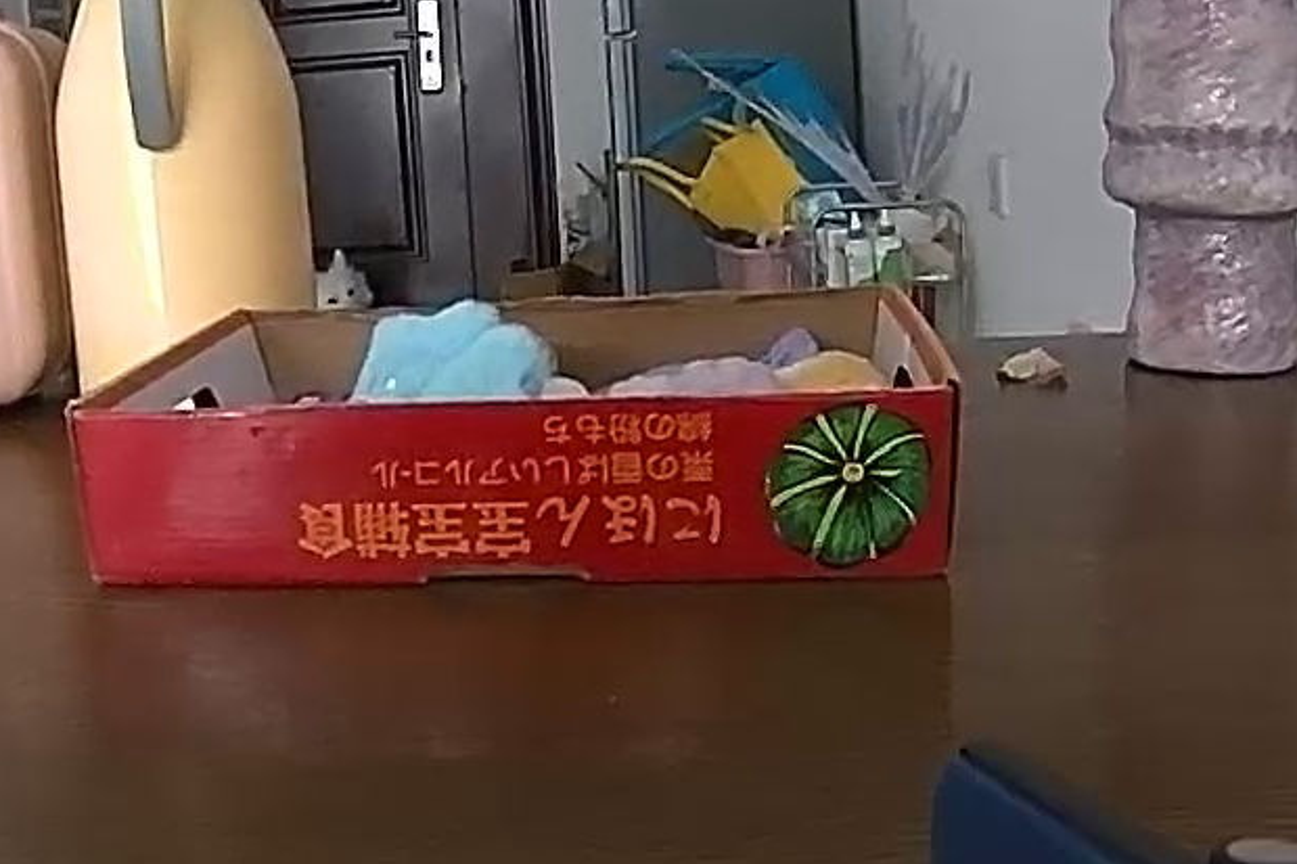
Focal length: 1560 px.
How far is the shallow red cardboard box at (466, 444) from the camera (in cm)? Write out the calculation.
Physical size ≈ 32.9 cm
Opposite edges: (74, 454), (955, 432)
Apparent size = √((955 - 74)² + (454 - 432)²) = 881 px
Distance = focal length · physical size / apparent size = 1560 · 32.9 / 881 = 58.3 cm
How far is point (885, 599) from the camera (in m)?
0.528
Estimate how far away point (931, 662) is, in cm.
46.7
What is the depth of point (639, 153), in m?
3.387
